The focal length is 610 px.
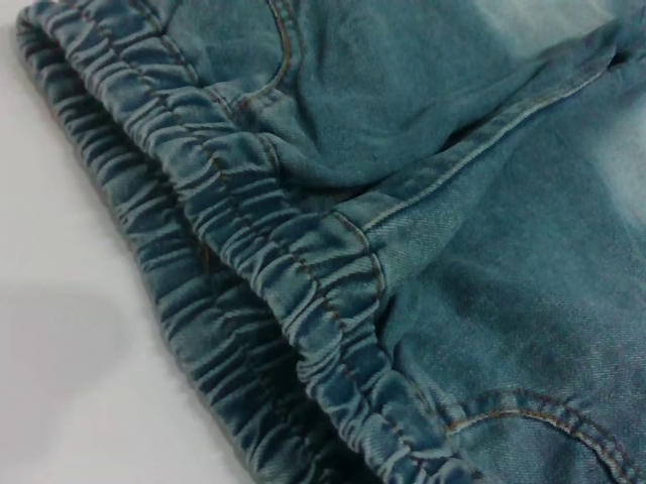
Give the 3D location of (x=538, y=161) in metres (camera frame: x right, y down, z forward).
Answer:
(0.115, -0.043, 0.321)

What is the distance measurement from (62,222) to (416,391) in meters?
0.133

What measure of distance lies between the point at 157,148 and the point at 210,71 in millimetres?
56

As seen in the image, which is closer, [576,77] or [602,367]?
[602,367]

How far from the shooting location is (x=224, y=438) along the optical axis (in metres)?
0.196

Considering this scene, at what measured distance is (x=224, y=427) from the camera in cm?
19.6

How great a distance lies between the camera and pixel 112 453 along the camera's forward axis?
181 mm

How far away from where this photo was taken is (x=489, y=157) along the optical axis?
27.5 centimetres

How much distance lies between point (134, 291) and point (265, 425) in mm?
61

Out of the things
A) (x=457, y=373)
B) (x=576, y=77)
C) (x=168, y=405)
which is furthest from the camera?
(x=576, y=77)

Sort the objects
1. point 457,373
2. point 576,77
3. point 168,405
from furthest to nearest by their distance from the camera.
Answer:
point 576,77 → point 457,373 → point 168,405

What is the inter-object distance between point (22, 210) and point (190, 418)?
8.6 cm

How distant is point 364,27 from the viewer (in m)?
0.309

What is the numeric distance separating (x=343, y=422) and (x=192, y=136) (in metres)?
0.110

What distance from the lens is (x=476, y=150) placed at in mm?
271

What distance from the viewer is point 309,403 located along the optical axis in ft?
0.673

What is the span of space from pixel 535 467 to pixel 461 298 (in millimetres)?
69

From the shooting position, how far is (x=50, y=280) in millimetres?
195

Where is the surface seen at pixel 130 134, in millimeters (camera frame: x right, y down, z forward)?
(-63, -37, 211)

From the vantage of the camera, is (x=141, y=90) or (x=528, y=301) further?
(x=528, y=301)

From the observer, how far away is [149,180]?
0.214 metres

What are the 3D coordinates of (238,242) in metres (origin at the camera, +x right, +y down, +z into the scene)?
(-0.027, -0.001, 0.210)

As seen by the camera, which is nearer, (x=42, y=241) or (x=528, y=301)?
(x=42, y=241)
